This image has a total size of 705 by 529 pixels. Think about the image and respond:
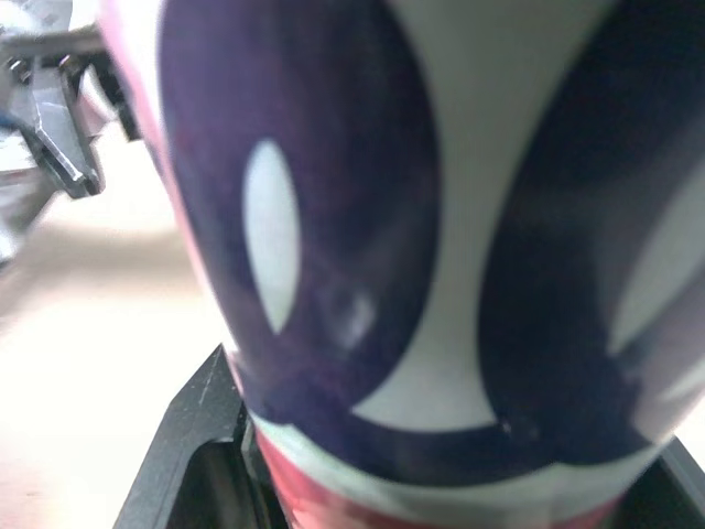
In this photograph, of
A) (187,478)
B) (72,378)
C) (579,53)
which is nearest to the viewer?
(579,53)

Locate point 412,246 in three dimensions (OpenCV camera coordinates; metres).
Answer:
(0.006, -0.002, 0.043)

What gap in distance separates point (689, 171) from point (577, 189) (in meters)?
0.010

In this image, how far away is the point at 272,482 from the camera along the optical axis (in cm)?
6.2

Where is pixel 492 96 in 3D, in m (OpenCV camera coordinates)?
(0.012, -0.015, 0.038)

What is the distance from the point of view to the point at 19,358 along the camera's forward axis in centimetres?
19.8

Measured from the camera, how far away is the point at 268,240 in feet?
0.150

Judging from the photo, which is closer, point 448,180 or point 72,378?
point 448,180

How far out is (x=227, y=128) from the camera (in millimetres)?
41

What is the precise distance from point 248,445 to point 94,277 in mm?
226

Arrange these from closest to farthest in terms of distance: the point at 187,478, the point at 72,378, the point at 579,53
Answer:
the point at 579,53, the point at 187,478, the point at 72,378

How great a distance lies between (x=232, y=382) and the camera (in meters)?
0.069

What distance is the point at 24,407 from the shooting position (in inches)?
7.03

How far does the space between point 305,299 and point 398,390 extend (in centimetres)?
1.5

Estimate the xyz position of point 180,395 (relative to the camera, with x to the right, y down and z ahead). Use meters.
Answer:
(-0.027, 0.020, 0.067)

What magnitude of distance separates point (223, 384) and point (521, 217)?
51mm

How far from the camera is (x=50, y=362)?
0.198 metres

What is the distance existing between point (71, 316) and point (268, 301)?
0.717 ft

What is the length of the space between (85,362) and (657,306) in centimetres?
22.2

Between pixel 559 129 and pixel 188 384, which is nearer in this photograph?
pixel 559 129

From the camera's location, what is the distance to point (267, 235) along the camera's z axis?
45 mm

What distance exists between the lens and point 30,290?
0.769 ft

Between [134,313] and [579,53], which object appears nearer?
[579,53]
